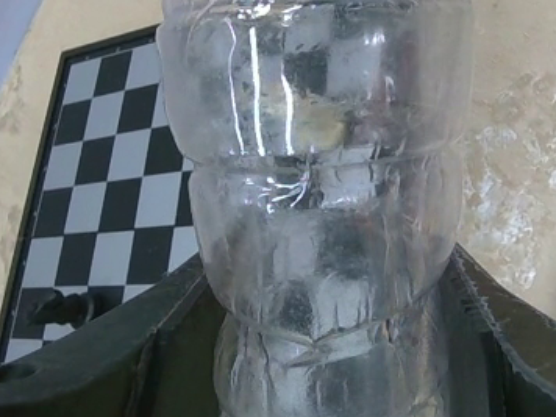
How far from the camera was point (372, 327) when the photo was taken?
95mm

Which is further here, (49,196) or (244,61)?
(49,196)

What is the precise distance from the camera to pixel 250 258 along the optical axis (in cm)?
9.4

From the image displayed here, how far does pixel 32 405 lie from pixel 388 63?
0.194 feet

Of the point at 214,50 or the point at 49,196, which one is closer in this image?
the point at 214,50

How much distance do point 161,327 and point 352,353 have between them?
0.094ft

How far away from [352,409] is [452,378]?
0.071 ft

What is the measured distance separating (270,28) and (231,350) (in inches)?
2.16

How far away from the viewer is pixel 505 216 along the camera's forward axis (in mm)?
299

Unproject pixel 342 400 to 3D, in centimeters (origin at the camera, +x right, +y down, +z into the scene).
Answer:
(1.0, 3.0, 9.7)

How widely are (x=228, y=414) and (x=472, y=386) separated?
0.137ft

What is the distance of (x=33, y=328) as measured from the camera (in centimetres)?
45.5

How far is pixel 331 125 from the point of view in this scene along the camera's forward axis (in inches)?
3.38

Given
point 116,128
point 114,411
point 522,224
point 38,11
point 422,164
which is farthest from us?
point 38,11

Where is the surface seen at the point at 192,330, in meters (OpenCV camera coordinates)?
(-0.013, 0.019, 0.103)

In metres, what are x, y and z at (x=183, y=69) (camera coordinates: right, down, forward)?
(-0.014, -0.021, 0.095)

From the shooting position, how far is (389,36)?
8.5 centimetres

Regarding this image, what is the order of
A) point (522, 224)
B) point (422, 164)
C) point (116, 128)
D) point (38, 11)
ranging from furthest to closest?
point (38, 11), point (116, 128), point (522, 224), point (422, 164)

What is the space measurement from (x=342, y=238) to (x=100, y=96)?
428 mm

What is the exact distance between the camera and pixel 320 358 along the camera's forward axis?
0.096 m

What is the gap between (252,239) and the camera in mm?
93

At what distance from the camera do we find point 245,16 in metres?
0.086
